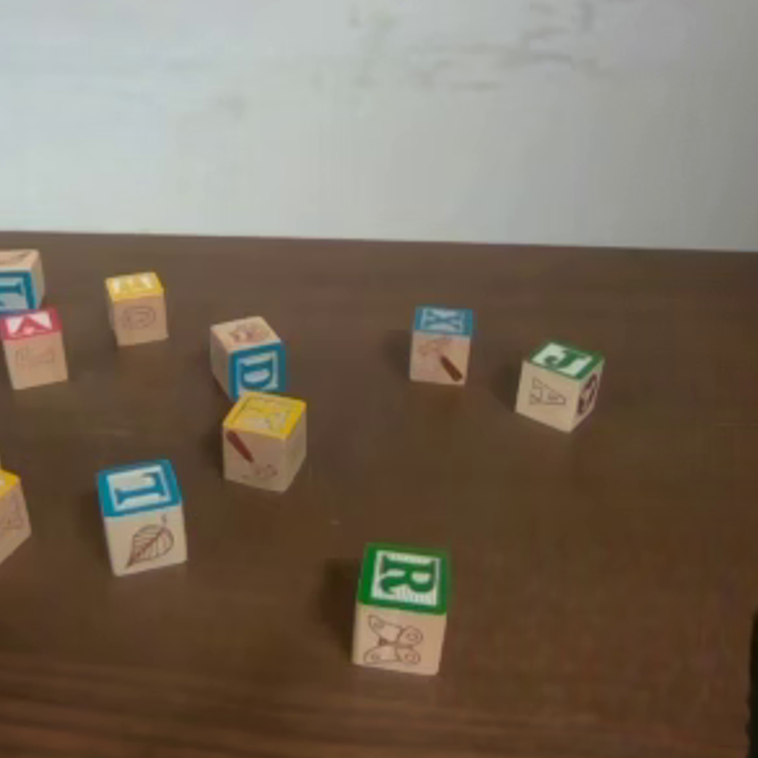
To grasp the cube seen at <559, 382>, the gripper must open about 4cm.
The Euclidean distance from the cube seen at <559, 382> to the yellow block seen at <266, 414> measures 15cm.
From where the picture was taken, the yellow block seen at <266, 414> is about 38cm away.
